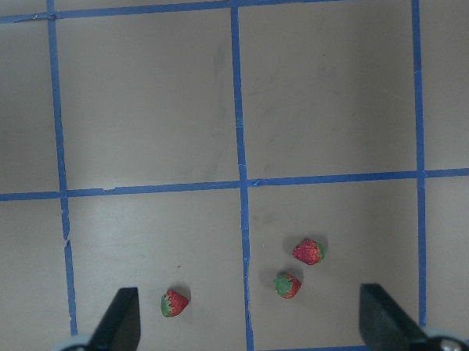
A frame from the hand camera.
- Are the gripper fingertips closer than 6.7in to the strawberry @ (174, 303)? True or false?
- False
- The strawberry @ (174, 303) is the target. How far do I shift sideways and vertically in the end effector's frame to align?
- 2.9in left, 6.2in down
